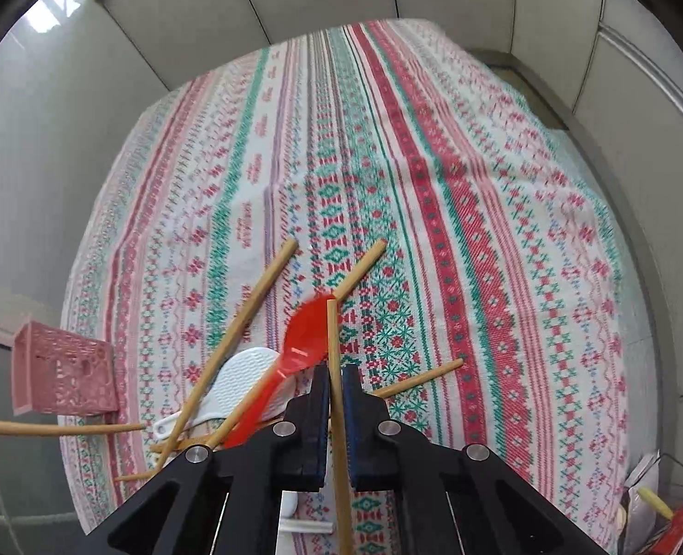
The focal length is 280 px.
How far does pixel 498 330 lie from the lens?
0.15m

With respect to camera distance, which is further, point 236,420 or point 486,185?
point 486,185

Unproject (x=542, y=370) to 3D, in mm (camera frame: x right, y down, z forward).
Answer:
(124, 54, 136)

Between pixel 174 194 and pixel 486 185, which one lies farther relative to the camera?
pixel 174 194

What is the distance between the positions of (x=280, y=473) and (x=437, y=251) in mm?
154

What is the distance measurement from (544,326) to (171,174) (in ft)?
1.28

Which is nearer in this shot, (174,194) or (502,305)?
(502,305)

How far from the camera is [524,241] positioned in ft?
0.54

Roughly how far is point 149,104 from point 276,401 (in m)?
0.99

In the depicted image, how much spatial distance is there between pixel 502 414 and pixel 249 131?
0.34m

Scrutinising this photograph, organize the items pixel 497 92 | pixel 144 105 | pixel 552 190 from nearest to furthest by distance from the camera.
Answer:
pixel 552 190, pixel 497 92, pixel 144 105

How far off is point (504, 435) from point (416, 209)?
6.18 inches

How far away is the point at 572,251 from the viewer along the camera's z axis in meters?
0.15

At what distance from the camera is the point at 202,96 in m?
0.35

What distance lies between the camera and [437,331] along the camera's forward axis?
0.520 ft

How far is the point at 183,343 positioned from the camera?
19.0 centimetres

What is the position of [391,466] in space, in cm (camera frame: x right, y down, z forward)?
(1.4, 5.1, 6.4)

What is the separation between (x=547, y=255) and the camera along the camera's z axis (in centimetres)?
15.9

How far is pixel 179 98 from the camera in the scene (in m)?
0.38

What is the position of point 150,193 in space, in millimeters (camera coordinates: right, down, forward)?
(-233, -109, 281)

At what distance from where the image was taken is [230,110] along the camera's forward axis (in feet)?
1.01

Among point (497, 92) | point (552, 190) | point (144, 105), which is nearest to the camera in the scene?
point (552, 190)

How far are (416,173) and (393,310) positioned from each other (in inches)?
4.08
